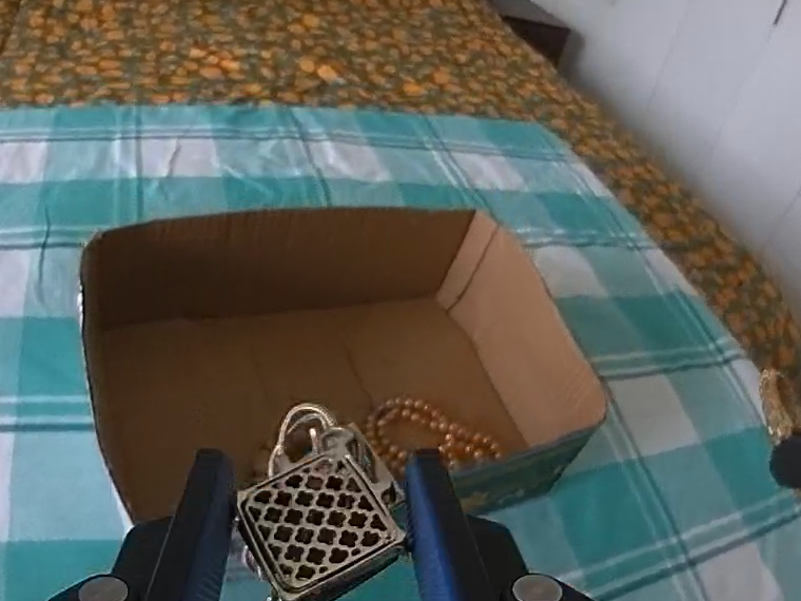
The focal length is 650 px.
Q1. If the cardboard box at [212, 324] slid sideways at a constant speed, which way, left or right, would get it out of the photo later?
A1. right

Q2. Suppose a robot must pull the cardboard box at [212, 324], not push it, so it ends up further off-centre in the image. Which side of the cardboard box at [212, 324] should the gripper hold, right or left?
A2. left

